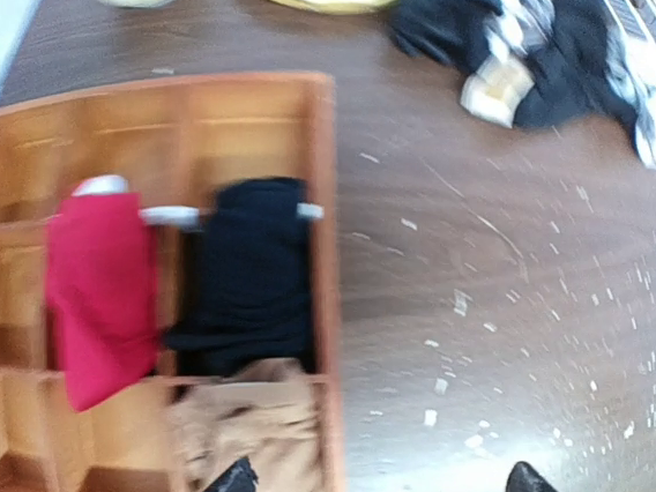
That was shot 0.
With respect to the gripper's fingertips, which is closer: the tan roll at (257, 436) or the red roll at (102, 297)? tan roll
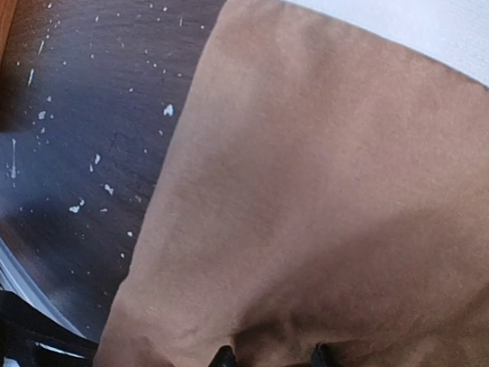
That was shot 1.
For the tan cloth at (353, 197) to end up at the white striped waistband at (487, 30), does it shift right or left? right
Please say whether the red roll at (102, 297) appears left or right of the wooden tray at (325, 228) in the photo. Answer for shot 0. left
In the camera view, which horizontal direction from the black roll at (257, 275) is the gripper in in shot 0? right
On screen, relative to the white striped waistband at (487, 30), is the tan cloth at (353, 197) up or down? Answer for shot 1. down
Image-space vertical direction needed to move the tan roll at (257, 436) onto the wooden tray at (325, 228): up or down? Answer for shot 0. up
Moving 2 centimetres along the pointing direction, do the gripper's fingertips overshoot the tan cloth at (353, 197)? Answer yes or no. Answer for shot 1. yes
